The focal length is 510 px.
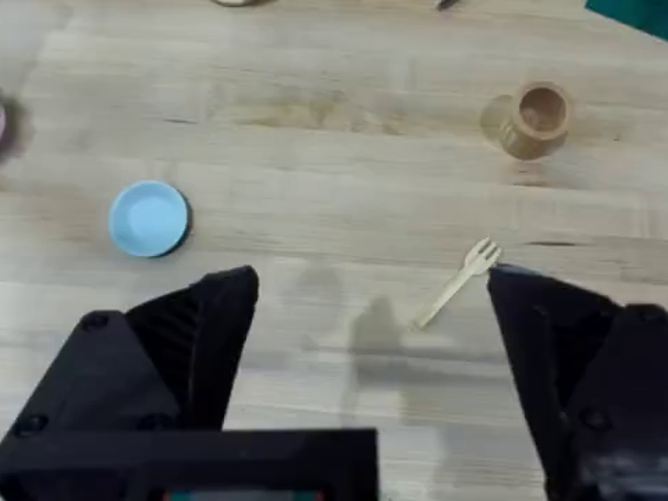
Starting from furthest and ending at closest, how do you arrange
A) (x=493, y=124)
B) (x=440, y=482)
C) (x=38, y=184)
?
(x=38, y=184), (x=493, y=124), (x=440, y=482)

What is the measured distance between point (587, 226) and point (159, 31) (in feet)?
1.643

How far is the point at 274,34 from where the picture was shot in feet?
1.825

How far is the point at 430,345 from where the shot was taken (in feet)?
1.615

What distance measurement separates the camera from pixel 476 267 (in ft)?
1.624

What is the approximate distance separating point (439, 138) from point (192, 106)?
0.263 meters

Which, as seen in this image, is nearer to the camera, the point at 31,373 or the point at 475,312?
the point at 475,312

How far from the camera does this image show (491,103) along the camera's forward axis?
522 millimetres

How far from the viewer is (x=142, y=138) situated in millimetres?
552

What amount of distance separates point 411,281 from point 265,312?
148 millimetres

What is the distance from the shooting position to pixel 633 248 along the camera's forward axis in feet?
1.597

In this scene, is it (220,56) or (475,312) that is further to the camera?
(220,56)

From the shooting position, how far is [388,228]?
51.3 centimetres

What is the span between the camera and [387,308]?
50.1 cm

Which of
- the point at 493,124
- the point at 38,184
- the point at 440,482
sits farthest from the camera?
the point at 38,184

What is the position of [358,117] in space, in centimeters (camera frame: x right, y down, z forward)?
(2.6, -14.0, 53.3)

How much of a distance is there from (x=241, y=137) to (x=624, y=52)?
41.6 centimetres

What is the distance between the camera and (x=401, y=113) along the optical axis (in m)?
0.530

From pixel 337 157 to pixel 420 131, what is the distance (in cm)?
9.1

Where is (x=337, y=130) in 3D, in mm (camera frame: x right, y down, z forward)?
(4, -127, 533)

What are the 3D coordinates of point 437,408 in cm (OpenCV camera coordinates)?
(9.9, 15.1, 48.3)

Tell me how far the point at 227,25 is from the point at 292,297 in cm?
30.7

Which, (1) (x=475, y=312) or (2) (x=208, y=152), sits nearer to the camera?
(1) (x=475, y=312)
